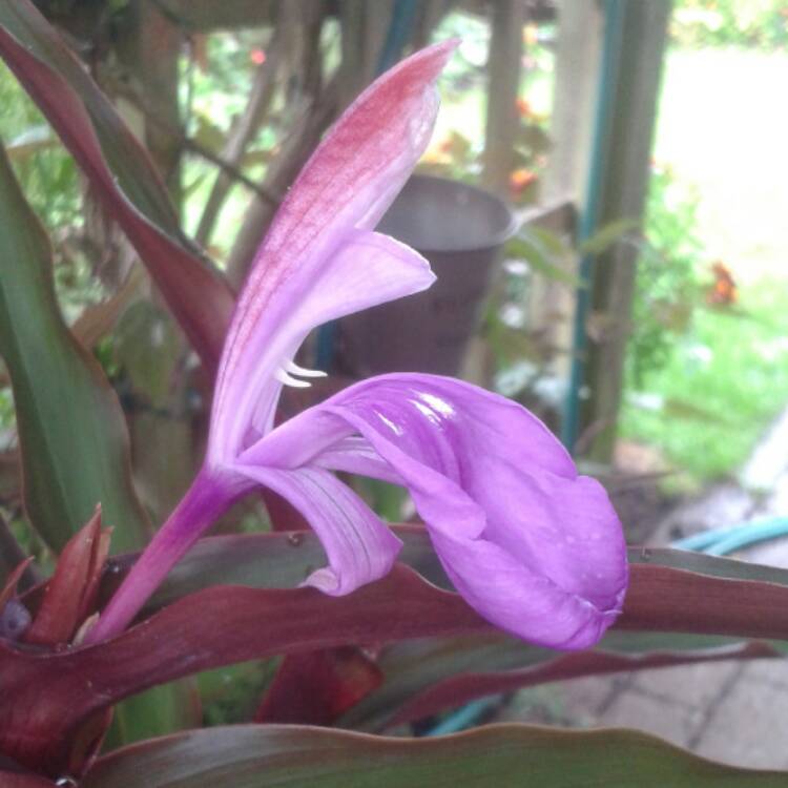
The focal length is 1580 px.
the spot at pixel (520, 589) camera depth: 6.8 in
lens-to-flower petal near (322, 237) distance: 7.2 in
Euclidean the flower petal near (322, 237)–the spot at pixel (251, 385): 0.8 in
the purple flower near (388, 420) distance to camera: 7.0 in
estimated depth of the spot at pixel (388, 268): 7.1 in
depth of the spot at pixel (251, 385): 7.4 in
